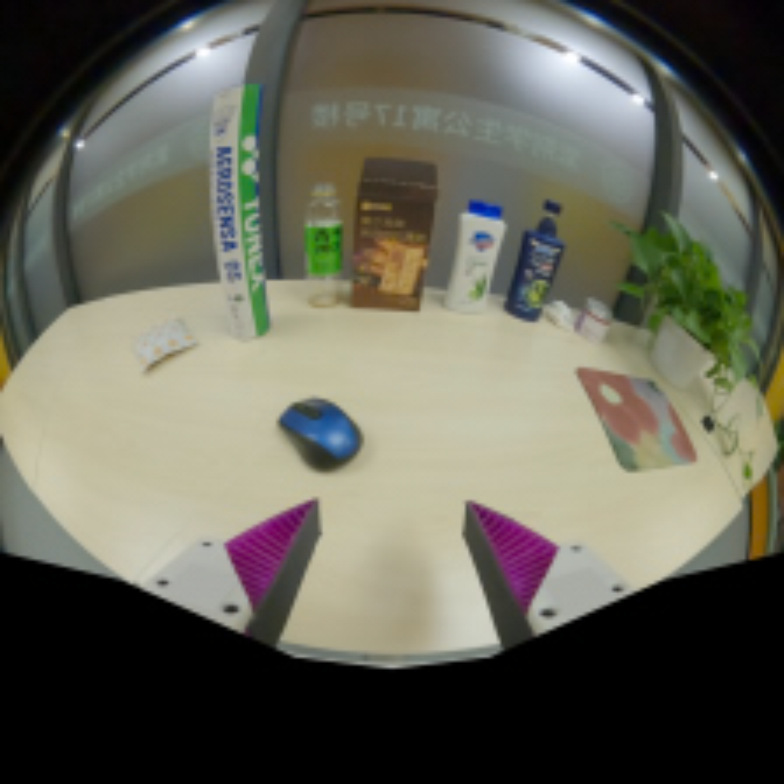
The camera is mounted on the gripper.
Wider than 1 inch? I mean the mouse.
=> Yep
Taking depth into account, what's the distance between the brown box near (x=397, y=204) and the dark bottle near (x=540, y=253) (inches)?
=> 10.1 inches
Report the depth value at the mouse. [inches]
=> 10.6 inches
